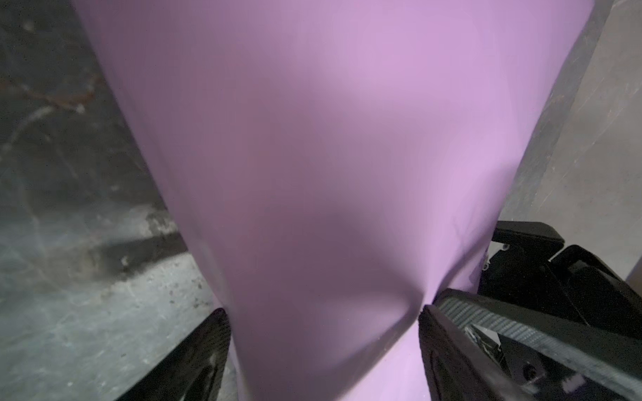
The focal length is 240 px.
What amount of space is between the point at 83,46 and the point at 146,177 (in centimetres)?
4.2

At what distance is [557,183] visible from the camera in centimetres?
50.8

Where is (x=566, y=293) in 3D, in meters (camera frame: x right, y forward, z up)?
(0.138, 0.132, -0.049)

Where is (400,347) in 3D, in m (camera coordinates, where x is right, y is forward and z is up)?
(0.035, 0.106, -0.060)

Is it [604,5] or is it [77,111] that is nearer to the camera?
[77,111]

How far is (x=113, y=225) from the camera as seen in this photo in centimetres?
9.4

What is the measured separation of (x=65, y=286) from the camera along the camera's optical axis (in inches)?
3.66

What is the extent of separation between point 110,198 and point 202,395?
0.074m

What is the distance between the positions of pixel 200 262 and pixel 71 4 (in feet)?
0.310

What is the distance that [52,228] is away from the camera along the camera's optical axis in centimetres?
8.4

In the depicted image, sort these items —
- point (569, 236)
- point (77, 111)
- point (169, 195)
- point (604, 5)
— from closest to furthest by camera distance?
point (77, 111), point (169, 195), point (604, 5), point (569, 236)

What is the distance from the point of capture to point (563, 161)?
49.2 centimetres

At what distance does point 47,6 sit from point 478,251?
17.5cm

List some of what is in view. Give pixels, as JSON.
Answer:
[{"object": "paper", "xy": [316, 133]}]

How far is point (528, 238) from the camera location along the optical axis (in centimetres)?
14.0

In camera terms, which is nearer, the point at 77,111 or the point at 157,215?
the point at 77,111

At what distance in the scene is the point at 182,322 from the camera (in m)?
0.127

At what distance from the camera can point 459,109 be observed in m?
0.064
